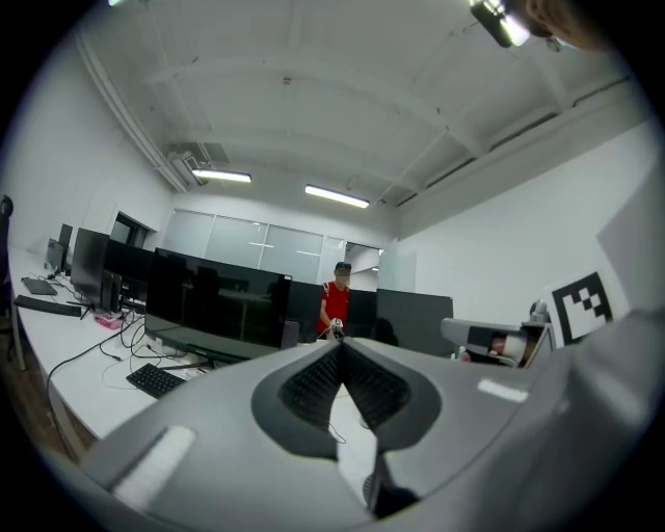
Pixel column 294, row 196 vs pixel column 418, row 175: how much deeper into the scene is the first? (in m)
About 0.51 meters

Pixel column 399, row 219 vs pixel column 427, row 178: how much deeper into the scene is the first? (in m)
About 0.95 meters

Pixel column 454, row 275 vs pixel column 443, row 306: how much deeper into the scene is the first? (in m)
About 1.11 meters

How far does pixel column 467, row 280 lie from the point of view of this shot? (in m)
About 1.73 meters

